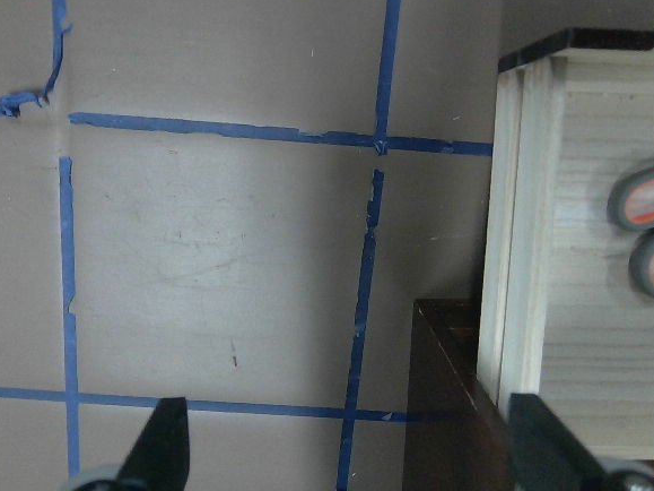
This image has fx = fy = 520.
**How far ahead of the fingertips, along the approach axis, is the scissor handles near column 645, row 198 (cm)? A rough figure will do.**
Around 14 cm

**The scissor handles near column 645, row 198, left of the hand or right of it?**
Right

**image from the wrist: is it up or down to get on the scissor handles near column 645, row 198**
Up

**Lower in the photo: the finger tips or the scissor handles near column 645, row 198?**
The finger tips

